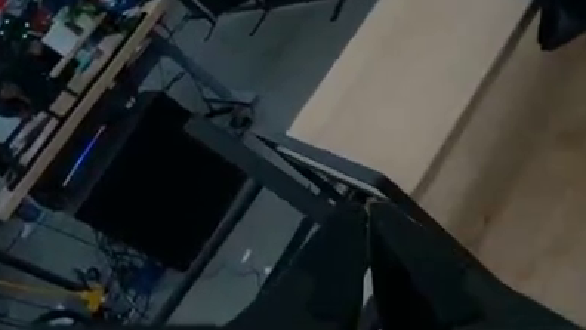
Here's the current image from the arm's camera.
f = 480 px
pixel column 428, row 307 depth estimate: 65 millimeters
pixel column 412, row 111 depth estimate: 388 millimeters
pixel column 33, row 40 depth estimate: 2186 millimeters
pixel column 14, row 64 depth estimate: 2114 millimeters
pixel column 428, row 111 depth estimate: 375 millimeters
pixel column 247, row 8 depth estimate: 3554 millimeters
